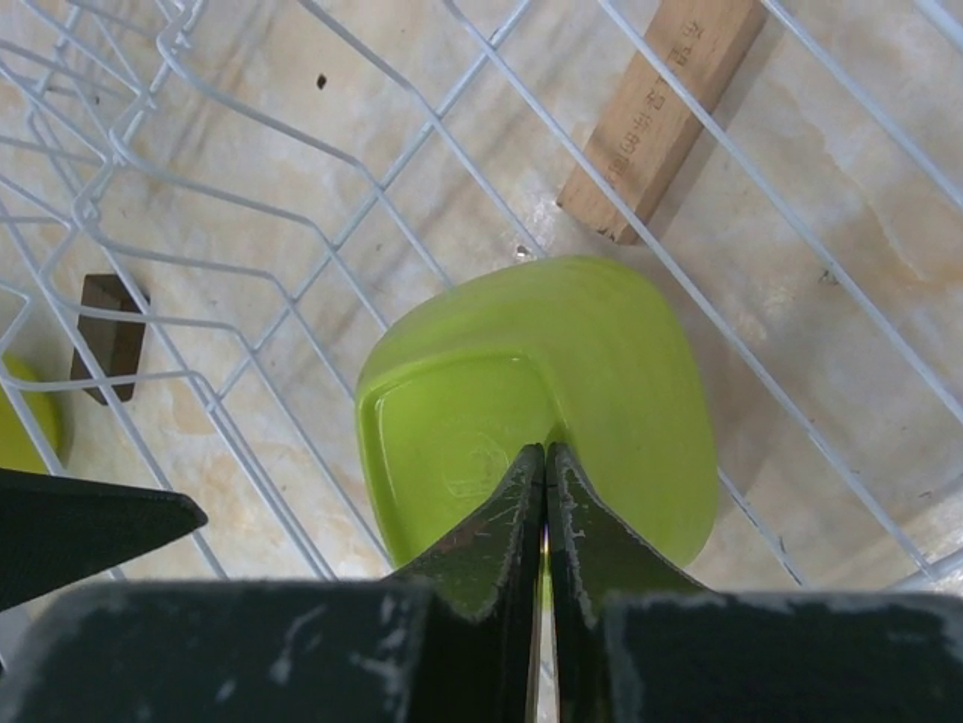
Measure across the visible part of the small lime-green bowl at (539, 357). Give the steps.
True size ≈ 9.5 cm
Opposite edges: (357, 411), (706, 411)
Size in the image = 706 − 357 = 349 px
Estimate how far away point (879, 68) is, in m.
0.173
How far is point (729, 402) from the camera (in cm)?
20.3
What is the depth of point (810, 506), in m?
0.197
